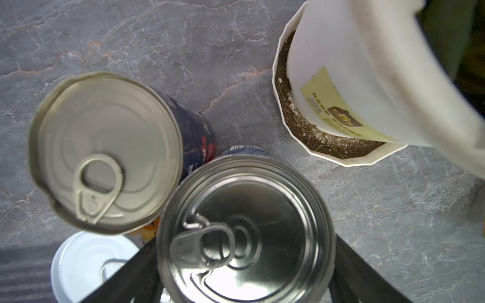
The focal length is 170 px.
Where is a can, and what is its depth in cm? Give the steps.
Position in the image: (117, 142)
Opposite edges: (52, 208), (162, 92)
Size in pixels = √((162 − 52)² + (208 − 92)²) = 160 px
True size ≈ 7.5 cm
Distance = focal length × true size / size in pixels = 170 × 7.5 / 160 = 8.0 cm
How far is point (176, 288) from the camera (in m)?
0.078
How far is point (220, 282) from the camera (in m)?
0.084
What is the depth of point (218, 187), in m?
0.083
